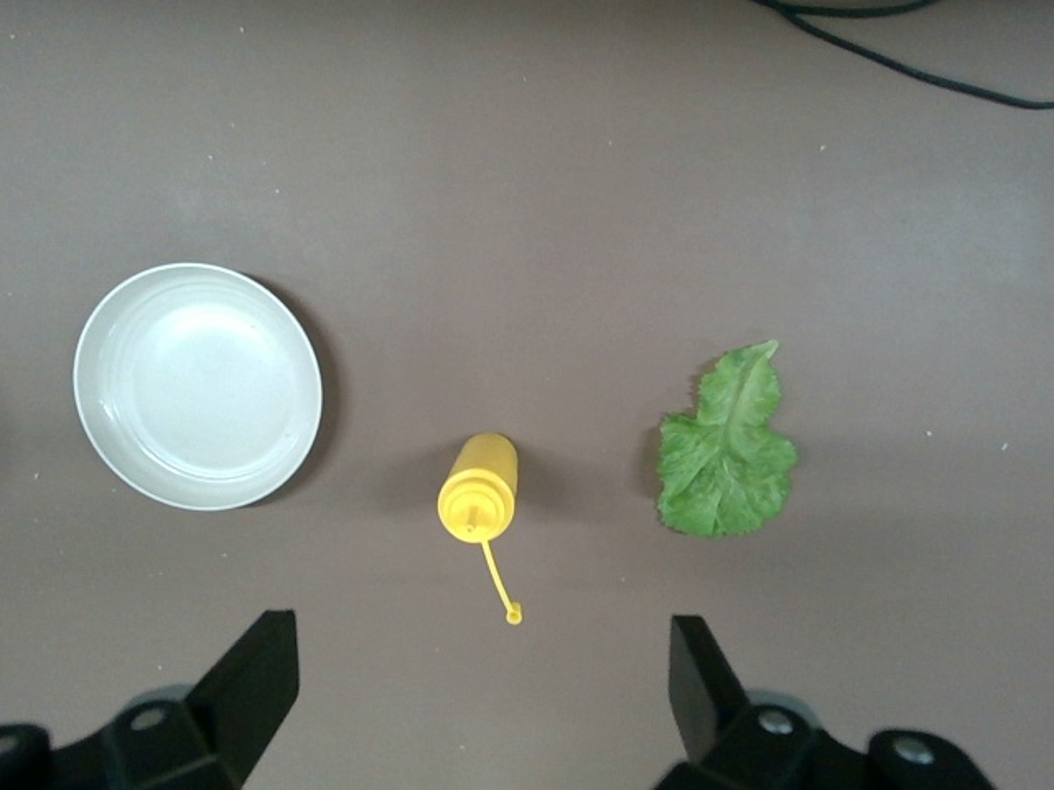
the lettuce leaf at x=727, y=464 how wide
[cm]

10 cm

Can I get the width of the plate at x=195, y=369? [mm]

197 mm wide.

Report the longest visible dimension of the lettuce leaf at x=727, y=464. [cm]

I'd guess 15 cm.

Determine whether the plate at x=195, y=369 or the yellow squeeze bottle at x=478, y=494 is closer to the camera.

The yellow squeeze bottle is nearer.

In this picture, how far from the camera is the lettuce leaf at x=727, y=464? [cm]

The lettuce leaf at x=727, y=464 sits about 52 cm away.

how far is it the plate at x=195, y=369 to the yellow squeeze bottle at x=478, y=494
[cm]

Roughly 29 cm.

